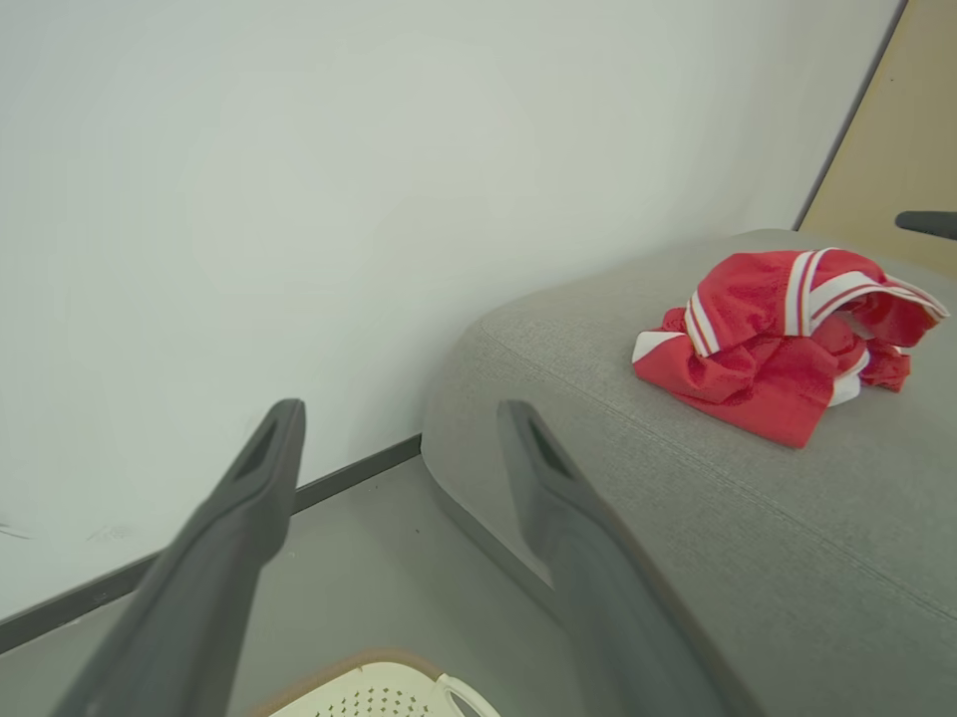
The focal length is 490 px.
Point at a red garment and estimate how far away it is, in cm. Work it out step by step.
Pixel: (791, 330)
Edges: (735, 424), (837, 249)
Span in the image = √((837 − 735)² + (424 − 249)²) = 203 px
Physical span ≈ 15.5 cm
Depth = focal length × physical span / span in the image = 490 × 15.5 / 203 = 37.4 cm
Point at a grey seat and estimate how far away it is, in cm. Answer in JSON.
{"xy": [852, 549], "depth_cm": 32.2}
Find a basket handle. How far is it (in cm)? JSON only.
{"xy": [454, 688], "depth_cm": 37.8}
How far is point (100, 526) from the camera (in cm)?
51.1
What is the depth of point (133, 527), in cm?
53.8
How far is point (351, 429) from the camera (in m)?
0.697
